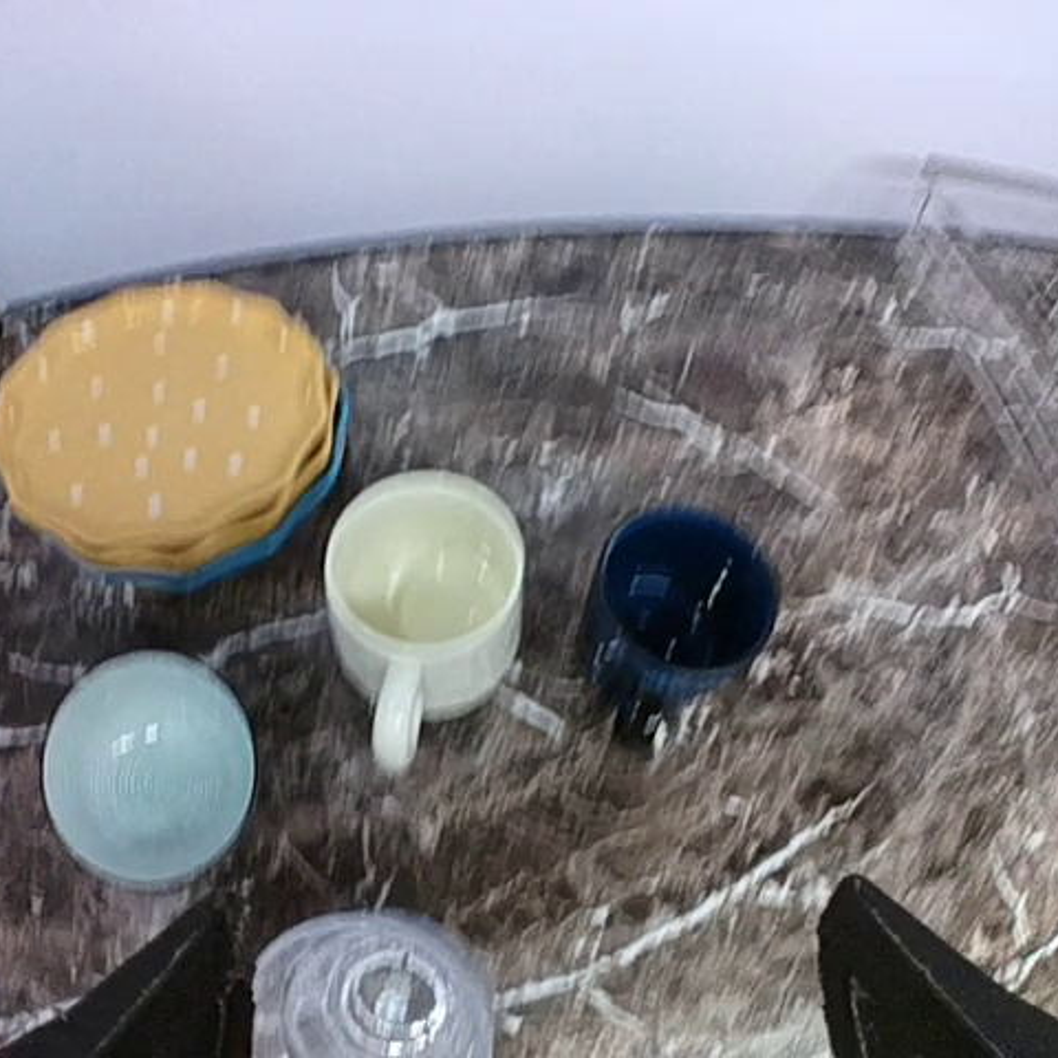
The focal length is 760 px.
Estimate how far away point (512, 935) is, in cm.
34.0
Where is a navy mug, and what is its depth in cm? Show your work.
Pixel: (684, 607)
Opposite edges: (588, 649), (762, 555)
Apparent size = √((762 - 588)² + (649 - 555)²) = 198 px
True size ≈ 9.8 cm
Depth = focal length × true size / apparent size = 760 × 9.8 / 198 = 37.6 cm
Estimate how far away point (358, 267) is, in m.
0.542
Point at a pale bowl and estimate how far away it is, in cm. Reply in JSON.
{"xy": [148, 761], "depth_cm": 33.7}
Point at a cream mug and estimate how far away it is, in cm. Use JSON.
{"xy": [424, 585], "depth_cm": 34.3}
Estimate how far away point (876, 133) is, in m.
0.565
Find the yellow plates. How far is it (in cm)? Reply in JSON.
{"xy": [166, 419], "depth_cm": 38.5}
